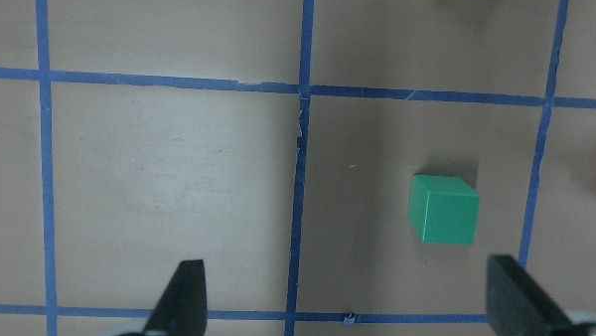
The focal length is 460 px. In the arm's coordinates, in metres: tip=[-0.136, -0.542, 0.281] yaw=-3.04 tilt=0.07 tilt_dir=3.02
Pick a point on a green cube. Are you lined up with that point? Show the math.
Green cube: at (444, 204)
Where the gripper would land: (301, 124)
Gap right in the image ≈ 0.125 m
Gap up in the image ≈ -0.069 m
Image right, in the arm's axes = (cos(yaw), sin(yaw)) = (cos(-3.04), sin(-3.04)) = (-0.995, -0.101)
Image up, in the arm's axes = (-sin(yaw), cos(yaw)) = (0.101, -0.995)
Move = gap right * image right + gap up * image up = 0.125 * (-0.995, -0.101) + (-0.069) * (0.101, -0.995) = (-0.131, 0.056) m
New position = tip + move = (-0.136, -0.542) + (-0.131, 0.056) = (-0.267, -0.486) m
Distance to move = sqrt((-0.131)^2 + 0.056^2) = 0.142 m
Lined up (within 0.02 m)? 0.142 >= 0.02, so no
